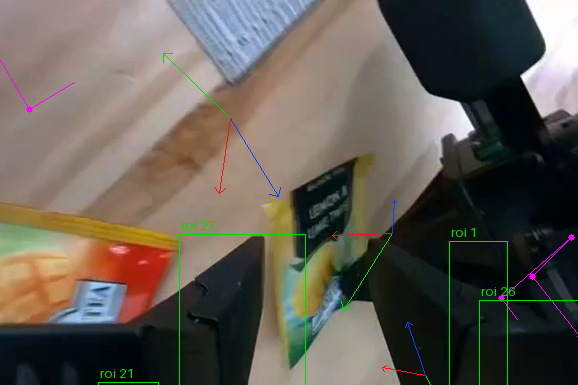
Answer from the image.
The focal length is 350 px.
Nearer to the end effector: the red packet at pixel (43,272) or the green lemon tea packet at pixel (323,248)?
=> the green lemon tea packet
